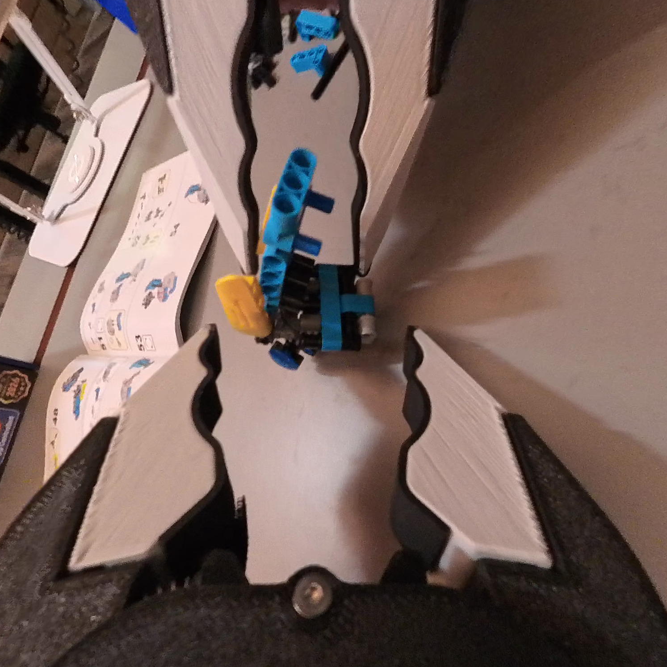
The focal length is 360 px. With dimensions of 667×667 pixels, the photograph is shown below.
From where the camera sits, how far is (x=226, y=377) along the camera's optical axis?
0.21 m

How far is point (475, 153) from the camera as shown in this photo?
175mm

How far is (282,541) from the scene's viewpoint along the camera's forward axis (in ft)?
0.52

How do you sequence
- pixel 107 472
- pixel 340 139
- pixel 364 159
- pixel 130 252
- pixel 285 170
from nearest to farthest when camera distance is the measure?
pixel 107 472 < pixel 285 170 < pixel 364 159 < pixel 340 139 < pixel 130 252

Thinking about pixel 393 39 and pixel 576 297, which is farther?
pixel 576 297

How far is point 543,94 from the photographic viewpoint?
0.550 feet

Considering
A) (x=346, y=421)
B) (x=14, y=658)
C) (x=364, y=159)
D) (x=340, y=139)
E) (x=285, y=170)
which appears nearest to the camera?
(x=14, y=658)

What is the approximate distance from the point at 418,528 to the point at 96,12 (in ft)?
15.64

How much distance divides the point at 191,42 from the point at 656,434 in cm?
17.8

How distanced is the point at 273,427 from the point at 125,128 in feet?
1.32

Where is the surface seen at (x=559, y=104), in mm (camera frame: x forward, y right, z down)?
(162, 92, -93)

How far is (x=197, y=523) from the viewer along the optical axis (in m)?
0.06

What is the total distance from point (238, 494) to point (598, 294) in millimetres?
178

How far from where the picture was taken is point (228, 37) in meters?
0.11

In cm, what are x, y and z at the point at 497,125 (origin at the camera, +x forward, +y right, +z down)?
(17.4, 7.3, -9.1)

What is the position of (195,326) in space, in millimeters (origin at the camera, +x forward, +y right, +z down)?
(241, -95, -3)

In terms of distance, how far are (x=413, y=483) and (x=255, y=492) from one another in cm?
12.7

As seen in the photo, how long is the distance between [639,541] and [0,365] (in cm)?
45.0

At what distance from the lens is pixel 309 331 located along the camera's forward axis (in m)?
0.14

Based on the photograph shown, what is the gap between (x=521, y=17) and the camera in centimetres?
18.6

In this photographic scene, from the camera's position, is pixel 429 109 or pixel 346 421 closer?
pixel 429 109

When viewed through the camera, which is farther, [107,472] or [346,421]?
[346,421]

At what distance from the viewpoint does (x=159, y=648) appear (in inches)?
1.64
